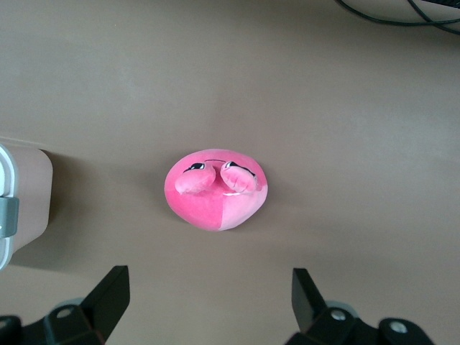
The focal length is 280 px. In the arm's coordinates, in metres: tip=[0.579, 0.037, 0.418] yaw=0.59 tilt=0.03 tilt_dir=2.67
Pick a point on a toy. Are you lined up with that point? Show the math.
Toy: pixel (216, 188)
Where the gripper would land: (225, 198)
Error right in the image ≈ -0.013 m
Error up in the image ≈ 0.016 m
Image right, in the arm's axes = (cos(yaw), sin(yaw)) = (cos(0.59), sin(0.59)) = (0.831, 0.556)
Image up, in the arm's axes = (-sin(yaw), cos(yaw)) = (-0.556, 0.831)
Move = error right × image right + error up × image up = -0.013 × (0.831, 0.556) + 0.016 × (-0.556, 0.831) = (-0.020, 0.006) m
Goal = tip + move = (0.579, 0.037) + (-0.020, 0.006) = (0.559, 0.043) m
Length of the move = √((-0.020)² + 0.006²) = 0.021 m
Lined up (within 0.02 m)? 0.021 ≥ 0.02, so no
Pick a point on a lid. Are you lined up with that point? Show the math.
Lid: pixel (8, 170)
Where the gripper would land: (225, 198)
Error right in the image ≈ -0.342 m
Error up in the image ≈ 0.045 m
Image right, in the arm's axes = (cos(yaw), sin(yaw)) = (cos(0.59), sin(0.59)) = (0.831, 0.556)
Image up, in the arm's axes = (-sin(yaw), cos(yaw)) = (-0.556, 0.831)
Move = error right × image right + error up × image up = -0.342 × (0.831, 0.556) + 0.045 × (-0.556, 0.831) = (-0.309, -0.153) m
Goal = tip + move = (0.579, 0.037) + (-0.309, -0.153) = (0.270, -0.116) m
Length of the move = √((-0.309)² + (-0.153)²) = 0.345 m
Lined up (within 0.02 m)? 0.345 ≥ 0.02, so no
